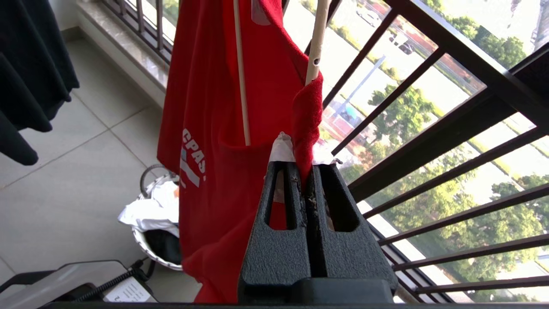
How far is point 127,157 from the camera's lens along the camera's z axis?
1.287 m

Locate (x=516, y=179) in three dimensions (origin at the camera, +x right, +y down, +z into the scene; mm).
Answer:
(521, 53, 586)

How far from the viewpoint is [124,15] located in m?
1.372

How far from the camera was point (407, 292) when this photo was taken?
0.928 metres

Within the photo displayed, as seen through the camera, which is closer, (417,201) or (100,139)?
(417,201)

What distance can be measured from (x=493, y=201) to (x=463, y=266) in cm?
26.6

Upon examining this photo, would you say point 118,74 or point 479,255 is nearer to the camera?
point 479,255

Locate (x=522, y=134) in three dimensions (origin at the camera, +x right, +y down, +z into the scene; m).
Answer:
(0.480, -0.037, 0.528)

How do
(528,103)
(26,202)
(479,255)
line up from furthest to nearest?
(26,202) → (479,255) → (528,103)

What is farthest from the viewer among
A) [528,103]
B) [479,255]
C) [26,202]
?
[26,202]

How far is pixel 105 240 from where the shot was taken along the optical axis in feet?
3.640

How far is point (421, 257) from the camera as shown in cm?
88.7

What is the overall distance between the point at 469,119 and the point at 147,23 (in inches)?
53.99

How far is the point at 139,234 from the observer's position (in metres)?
0.873

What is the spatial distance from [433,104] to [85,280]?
1096mm

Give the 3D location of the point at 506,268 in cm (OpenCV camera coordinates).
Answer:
(60.8, 29.5, 71.4)

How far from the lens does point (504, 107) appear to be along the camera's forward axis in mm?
523

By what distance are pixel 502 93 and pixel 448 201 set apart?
12.88 inches

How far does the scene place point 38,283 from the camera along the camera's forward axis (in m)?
0.863

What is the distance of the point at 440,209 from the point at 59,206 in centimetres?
137.8

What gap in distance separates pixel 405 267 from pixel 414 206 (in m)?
0.248

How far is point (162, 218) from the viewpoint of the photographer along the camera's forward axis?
90.0 centimetres
